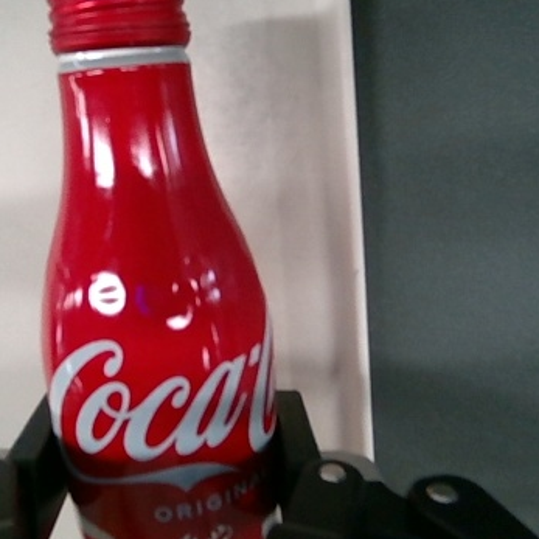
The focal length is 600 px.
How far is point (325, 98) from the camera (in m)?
0.179
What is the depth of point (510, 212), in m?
0.174
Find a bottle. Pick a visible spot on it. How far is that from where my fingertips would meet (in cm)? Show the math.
Where the fingertips would meet: pixel (166, 419), depth ≈ 15.5 cm
Bottle: pixel (157, 344), depth ≈ 10.5 cm
Ahead = object depth − fingertip depth = 10.5 − 15.5 = -5.0 cm
Right of the fingertips ≈ 0.2 cm
Down from the fingertips ≈ -3.1 cm
Total distance = √(ahead² + right² + down²) = √((-5.0)² + 0.2² + (-3.1)²) = 5.9 cm
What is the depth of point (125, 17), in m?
0.104
